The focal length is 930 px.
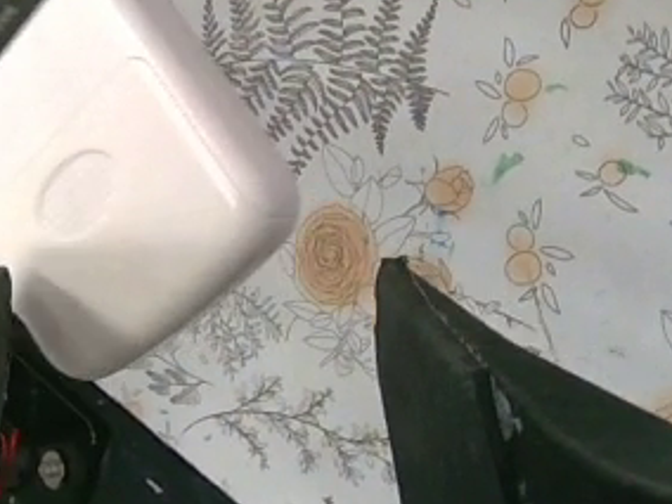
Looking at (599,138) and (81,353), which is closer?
(81,353)

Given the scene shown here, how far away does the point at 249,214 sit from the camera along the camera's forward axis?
5.26 inches

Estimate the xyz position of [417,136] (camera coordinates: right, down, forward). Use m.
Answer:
(0.029, -0.043, 0.344)

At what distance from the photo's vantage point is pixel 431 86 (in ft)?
1.118

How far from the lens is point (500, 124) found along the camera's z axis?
0.323 metres

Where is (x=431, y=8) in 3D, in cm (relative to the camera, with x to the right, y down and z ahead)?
(3.4, -8.9, 34.1)

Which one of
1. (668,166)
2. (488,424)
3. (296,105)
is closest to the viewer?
(488,424)

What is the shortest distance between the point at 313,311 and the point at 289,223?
23.5cm

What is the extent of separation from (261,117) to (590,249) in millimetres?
152

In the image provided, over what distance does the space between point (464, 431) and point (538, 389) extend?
0.011m

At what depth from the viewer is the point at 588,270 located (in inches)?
11.97

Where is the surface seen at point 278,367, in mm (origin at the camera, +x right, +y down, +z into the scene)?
(-24, 47, 383)

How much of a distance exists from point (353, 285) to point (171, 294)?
0.220 metres

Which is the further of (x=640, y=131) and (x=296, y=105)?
(x=296, y=105)

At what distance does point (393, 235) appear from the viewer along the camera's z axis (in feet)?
1.144

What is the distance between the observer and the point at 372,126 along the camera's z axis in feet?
1.168

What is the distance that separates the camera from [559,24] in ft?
1.019

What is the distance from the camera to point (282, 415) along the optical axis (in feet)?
1.247

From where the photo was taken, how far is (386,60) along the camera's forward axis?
353 millimetres

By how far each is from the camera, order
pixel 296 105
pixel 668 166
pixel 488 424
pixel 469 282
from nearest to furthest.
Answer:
pixel 488 424, pixel 668 166, pixel 469 282, pixel 296 105

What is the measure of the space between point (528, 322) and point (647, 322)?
3.8cm

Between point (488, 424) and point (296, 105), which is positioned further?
point (296, 105)

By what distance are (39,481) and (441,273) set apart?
0.859ft
